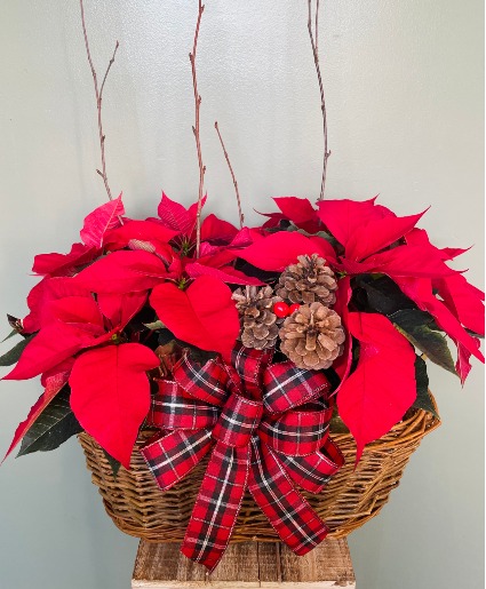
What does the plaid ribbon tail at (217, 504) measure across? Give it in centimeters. 4.3 cm.
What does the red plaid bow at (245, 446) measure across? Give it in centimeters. 20.9 cm.
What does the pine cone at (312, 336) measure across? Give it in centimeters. 6.2 cm.
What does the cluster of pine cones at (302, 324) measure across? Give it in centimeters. 11.4 cm.
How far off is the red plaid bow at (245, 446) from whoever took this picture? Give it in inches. 38.4 in.
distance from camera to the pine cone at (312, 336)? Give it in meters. 0.925 m.
